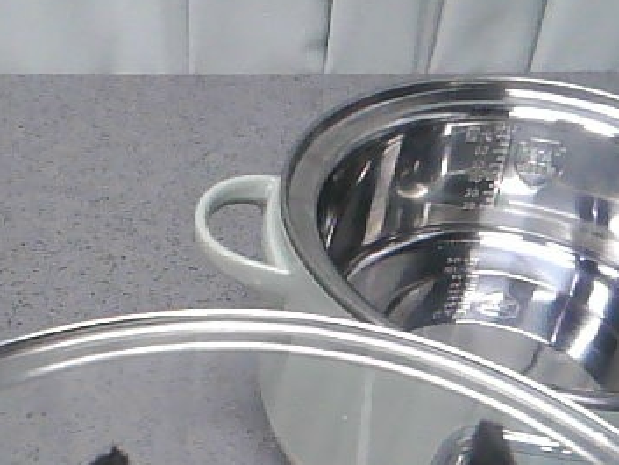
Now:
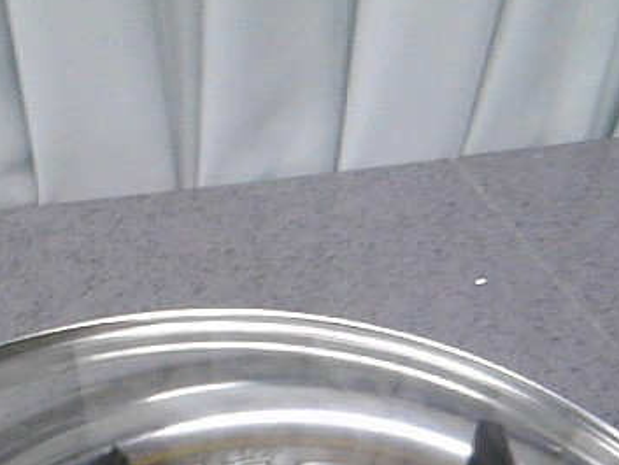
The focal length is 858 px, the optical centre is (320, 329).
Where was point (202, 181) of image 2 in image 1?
[433, 68]
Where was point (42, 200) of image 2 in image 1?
[327, 69]
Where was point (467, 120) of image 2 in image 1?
out of view
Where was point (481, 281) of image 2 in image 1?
out of view
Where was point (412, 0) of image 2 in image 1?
out of view
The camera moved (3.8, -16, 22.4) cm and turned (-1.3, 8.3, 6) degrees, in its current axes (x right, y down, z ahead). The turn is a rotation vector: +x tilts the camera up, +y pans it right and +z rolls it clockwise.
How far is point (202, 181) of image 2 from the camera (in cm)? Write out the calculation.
Same point in image 1: (433, 68)
Lens distortion: small
Corrected for the turn = (433, 68) rotated by (1.3, -8.3, -6) degrees = (280, 44)
Disparity in y = 44 - 181 = -137 px
Pixels from centre = 44 - 329 = -285 px
Depth = (focal length * move down - pixels from centre * move ahead) / disparity = (858 * (-16) - (-285) * 22.4) / (-137) = (-13728 - (-6384)) / (-137) = -7344 / (-137) = 53.6 cm
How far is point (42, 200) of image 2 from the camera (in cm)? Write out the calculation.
Same point in image 1: (327, 69)
Lens distortion: small
Corrected for the turn = (327, 69) rotated by (1.3, -8.3, -6) degrees = (173, 52)
Disparity in y = 52 - 200 = -148 px
Pixels from centre = 52 - 329 = -277 px
Depth = (focal length * move down - pixels from centre * move ahead) / disparity = (858 * (-16) - (-277) * 22.4) / (-148) = (-13728 - (-6204.8)) / (-148) = -7523.2 / (-148) = 50.8 cm
